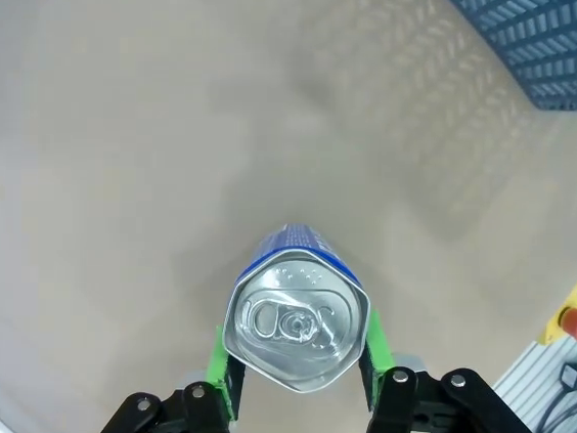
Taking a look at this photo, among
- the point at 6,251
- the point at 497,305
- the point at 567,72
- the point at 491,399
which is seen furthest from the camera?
the point at 497,305

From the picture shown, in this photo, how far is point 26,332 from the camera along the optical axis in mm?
246

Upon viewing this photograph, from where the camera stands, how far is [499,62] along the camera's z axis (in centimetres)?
24.7

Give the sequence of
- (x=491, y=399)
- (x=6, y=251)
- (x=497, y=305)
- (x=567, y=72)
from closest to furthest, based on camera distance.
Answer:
1. (x=491, y=399)
2. (x=567, y=72)
3. (x=6, y=251)
4. (x=497, y=305)

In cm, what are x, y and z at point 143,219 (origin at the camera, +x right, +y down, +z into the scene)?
(-10.0, 0.1, 24.3)

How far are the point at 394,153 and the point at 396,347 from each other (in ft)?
0.496

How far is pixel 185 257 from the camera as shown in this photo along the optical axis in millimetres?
249

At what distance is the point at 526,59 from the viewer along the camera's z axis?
0.720ft

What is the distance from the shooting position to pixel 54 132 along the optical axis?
227 millimetres

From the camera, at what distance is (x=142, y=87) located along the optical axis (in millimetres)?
229

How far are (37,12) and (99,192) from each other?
15.9 centimetres

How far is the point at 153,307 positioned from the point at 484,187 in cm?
26.6

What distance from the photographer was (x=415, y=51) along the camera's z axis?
24.1cm

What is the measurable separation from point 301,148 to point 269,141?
0.071 ft

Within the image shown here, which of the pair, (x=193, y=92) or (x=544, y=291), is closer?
(x=193, y=92)

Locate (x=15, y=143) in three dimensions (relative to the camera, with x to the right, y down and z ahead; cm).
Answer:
(-20.6, -5.8, 22.4)

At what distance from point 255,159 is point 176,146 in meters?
0.054

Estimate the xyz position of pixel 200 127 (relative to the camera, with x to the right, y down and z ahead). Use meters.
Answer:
(-0.059, -0.060, 0.237)

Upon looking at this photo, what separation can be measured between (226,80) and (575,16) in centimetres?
22.7

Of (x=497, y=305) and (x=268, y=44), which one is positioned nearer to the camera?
(x=268, y=44)

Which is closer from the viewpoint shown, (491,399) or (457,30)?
(491,399)

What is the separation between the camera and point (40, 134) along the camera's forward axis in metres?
0.226

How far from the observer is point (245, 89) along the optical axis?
0.236 meters
